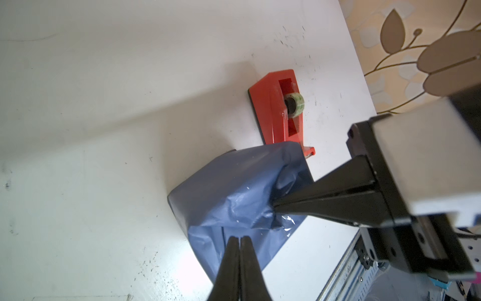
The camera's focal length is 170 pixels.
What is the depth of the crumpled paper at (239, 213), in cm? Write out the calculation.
Real size ≈ 12.5 cm
Endpoints: (188, 239), (311, 177)
Size in the image = √((311 − 188)² + (239 − 177)²) = 138 px
Depth = focal length × real size ÷ size in the image = 170 × 12.5 ÷ 138 = 15.4 cm
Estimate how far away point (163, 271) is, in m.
0.221
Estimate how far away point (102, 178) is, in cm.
20.1
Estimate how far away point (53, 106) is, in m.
0.188
